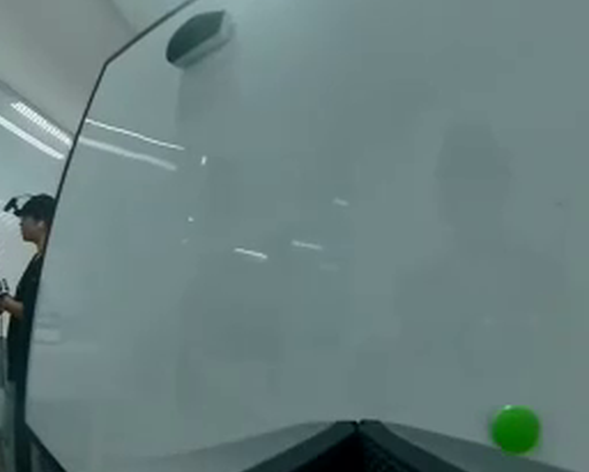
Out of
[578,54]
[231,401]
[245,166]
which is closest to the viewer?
[578,54]

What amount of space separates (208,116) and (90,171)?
362mm

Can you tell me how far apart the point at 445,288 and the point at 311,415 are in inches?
5.63

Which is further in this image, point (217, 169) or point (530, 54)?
point (217, 169)

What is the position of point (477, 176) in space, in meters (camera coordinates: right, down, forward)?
(0.128, -0.044, 0.223)

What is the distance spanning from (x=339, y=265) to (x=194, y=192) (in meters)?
0.224

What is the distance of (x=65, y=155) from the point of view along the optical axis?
2681mm

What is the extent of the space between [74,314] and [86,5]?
304.2cm

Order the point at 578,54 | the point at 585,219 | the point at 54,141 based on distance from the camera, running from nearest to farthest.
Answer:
1. the point at 585,219
2. the point at 578,54
3. the point at 54,141

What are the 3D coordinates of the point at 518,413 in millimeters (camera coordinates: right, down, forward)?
(133, 109, 169)

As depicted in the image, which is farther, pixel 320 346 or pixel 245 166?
pixel 245 166

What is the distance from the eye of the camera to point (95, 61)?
8.817 feet

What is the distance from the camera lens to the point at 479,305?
0.661ft

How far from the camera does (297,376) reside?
0.886 ft

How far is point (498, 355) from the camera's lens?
0.186 m

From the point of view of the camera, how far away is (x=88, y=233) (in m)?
0.586

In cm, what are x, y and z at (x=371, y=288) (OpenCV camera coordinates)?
(5.7, 3.9, 25.1)

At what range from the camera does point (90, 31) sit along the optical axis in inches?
100.37

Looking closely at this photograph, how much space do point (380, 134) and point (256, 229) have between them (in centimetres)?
14.5

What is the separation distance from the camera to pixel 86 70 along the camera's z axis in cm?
263.8

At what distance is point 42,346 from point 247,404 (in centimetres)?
58.1

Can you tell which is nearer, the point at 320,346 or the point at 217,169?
the point at 320,346

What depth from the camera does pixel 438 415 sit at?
19.8cm
